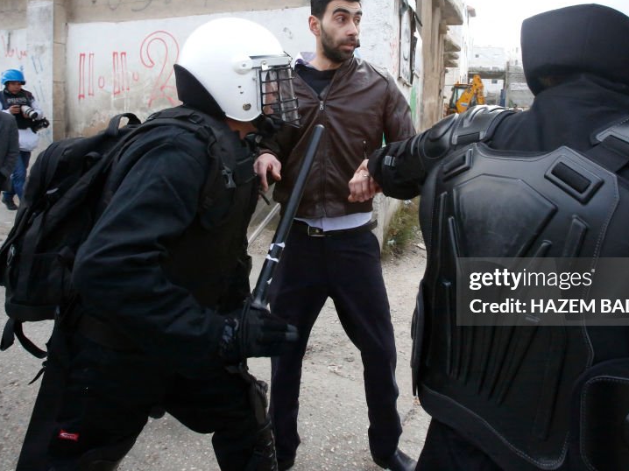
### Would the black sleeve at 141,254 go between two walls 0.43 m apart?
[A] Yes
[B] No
[A]

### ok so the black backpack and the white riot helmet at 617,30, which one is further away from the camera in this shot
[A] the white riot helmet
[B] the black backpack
[B]

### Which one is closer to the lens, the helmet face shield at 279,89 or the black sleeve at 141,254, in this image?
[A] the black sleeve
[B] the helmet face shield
[A]

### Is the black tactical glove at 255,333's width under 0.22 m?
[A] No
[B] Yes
[B]

